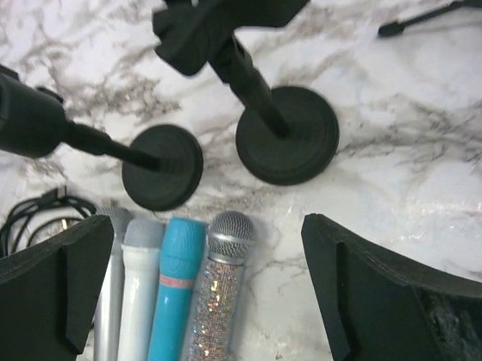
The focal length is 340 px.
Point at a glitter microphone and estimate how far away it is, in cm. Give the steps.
Position in the image: (218, 314)
Edges: (196, 294), (236, 302)
Size in pixels = sqrt((236 - 196)^2 + (302 - 294)^2) = 41 px
True size: about 4.2 cm
Depth = focal length * true size / size in pixels = 340 * 4.2 / 41 = 34.8 cm
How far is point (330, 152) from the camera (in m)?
0.339
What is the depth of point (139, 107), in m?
0.458
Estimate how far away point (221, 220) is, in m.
0.332
